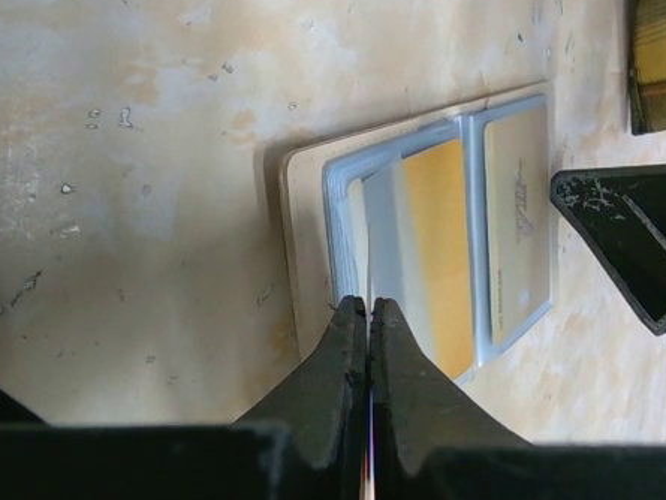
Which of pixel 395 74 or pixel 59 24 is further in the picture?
pixel 395 74

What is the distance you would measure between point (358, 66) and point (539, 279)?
14.7 centimetres

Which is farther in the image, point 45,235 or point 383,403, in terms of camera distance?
point 45,235

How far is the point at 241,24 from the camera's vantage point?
5.99 inches

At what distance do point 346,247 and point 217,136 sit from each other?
0.05 metres

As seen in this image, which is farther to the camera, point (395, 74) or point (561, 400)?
point (561, 400)

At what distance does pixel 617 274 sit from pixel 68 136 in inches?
7.73

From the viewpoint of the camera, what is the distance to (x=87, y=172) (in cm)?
13.2

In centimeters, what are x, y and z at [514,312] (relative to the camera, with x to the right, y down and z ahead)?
(7.7, 2.6, 27.3)

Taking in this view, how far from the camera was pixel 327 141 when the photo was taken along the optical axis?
0.18 metres

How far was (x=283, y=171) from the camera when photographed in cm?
16.6

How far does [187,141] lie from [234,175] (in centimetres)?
1.5

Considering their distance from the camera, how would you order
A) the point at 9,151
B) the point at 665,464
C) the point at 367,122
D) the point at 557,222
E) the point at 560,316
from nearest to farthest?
the point at 665,464 → the point at 9,151 → the point at 367,122 → the point at 557,222 → the point at 560,316

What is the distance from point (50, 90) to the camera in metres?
0.12

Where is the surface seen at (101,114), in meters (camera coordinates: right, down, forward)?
(-0.047, -0.027, 0.132)

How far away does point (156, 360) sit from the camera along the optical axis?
151 mm

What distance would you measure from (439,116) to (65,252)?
124 mm

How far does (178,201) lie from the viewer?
14.8cm

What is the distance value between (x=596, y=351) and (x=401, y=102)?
0.23 metres

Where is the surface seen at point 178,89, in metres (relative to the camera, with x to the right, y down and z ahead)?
(-0.034, -0.035, 0.143)

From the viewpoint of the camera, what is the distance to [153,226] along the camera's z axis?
145 millimetres

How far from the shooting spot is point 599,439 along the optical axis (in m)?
0.39

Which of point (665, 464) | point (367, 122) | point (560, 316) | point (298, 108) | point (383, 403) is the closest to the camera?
point (665, 464)
